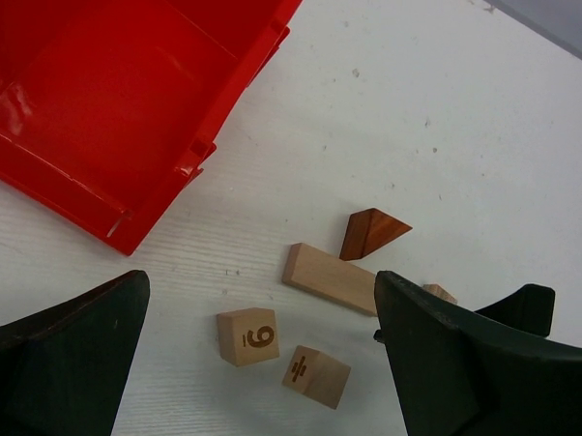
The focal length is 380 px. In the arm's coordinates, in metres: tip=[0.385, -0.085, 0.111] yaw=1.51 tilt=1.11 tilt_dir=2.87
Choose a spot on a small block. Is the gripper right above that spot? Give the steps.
Small block: pixel (247, 331)
Spot straight below the gripper: (195, 306)
Error right in the image ≈ 0.027 m
Error up in the image ≈ -0.015 m
Image right, in the arm's axes = (cos(yaw), sin(yaw)) = (cos(1.51), sin(1.51)) = (0.061, 0.998)
Image up, in the arm's axes = (-sin(yaw), cos(yaw)) = (-0.998, 0.061)
Move = error right · image right + error up · image up = 0.027 · (0.061, 0.998) + (-0.015) · (-0.998, 0.061) = (0.017, 0.026) m
Goal = tip + move = (0.385, -0.085) + (0.017, 0.026) = (0.402, -0.059) m
Length of the move = √(0.017² + 0.026²) = 0.031 m
Lined up (within 0.02 m)? 0.031 ≥ 0.02, so no
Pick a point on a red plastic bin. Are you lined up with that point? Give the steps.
Red plastic bin: pixel (100, 101)
Spot straight below the gripper: (195, 306)
Error right in the image ≈ -0.070 m
Error up in the image ≈ 0.123 m
Image right, in the arm's axes = (cos(yaw), sin(yaw)) = (cos(1.51), sin(1.51)) = (0.061, 0.998)
Image up, in the arm's axes = (-sin(yaw), cos(yaw)) = (-0.998, 0.061)
Move = error right · image right + error up · image up = -0.070 · (0.061, 0.998) + 0.123 · (-0.998, 0.061) = (-0.127, -0.062) m
Goal = tip + move = (0.385, -0.085) + (-0.127, -0.062) = (0.258, -0.147) m
Length of the move = √((-0.127)² + (-0.062)²) = 0.141 m
Lined up (within 0.02 m)? 0.141 ≥ 0.02, so no
